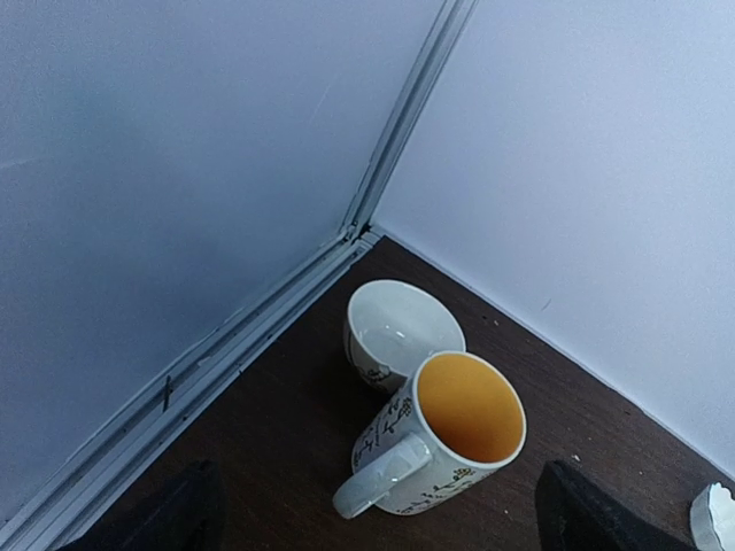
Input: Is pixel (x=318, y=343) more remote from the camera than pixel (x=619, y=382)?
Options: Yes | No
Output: No
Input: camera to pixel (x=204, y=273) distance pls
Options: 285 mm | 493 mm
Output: 285 mm
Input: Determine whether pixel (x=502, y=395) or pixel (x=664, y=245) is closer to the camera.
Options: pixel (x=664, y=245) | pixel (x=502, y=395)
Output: pixel (x=502, y=395)
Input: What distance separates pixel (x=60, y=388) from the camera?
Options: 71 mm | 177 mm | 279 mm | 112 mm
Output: 177 mm
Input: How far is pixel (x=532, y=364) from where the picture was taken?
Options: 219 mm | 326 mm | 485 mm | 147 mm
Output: 485 mm
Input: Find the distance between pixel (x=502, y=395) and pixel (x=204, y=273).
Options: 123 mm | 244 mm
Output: 244 mm
